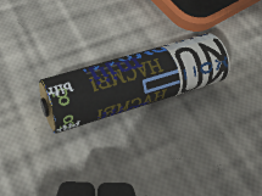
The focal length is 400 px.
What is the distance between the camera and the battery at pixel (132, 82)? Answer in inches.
The depth is 5.1 inches.
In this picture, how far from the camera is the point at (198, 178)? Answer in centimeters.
13.7 centimeters.
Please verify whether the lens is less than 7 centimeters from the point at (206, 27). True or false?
False.
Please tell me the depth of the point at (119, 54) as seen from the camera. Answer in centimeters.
15.6 centimeters or so.
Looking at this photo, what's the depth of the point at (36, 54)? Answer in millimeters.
It's about 149 millimeters away.
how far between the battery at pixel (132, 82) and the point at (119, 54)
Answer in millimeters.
I get 29 millimeters.
